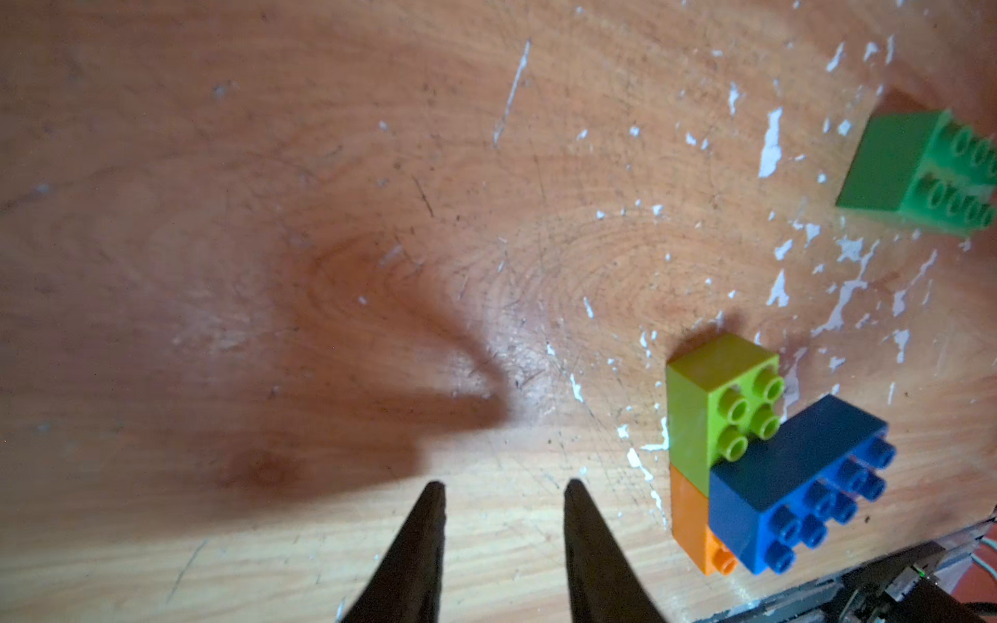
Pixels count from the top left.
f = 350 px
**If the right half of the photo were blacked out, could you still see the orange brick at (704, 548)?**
No

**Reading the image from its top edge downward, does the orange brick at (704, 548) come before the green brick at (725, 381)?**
No

